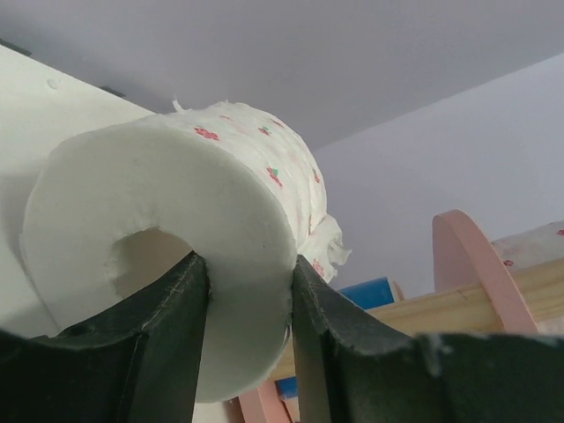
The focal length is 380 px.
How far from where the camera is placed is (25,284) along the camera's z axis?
5.56 inches

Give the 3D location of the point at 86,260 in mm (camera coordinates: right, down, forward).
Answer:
(-70, 18, 132)

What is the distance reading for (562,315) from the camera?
22.5cm

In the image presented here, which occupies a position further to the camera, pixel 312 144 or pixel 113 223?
pixel 312 144

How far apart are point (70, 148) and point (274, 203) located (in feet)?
0.219

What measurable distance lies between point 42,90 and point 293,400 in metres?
0.251

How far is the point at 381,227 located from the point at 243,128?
641 millimetres

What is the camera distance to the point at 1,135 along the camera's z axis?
15.4cm

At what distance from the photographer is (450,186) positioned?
2.395 feet

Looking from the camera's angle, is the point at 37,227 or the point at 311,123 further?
the point at 311,123

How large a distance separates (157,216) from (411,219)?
68.5cm

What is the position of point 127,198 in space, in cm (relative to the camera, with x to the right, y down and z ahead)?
(-5.0, -0.4, 12.1)

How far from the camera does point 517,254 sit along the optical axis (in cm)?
26.7

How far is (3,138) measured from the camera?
15.5cm

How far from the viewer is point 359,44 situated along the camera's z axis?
37.6 cm

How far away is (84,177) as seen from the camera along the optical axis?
119mm

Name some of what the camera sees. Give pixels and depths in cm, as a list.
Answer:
- wooden post (560, 282): 21.9 cm

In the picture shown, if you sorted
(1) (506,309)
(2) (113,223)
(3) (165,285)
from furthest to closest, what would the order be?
1. (1) (506,309)
2. (2) (113,223)
3. (3) (165,285)
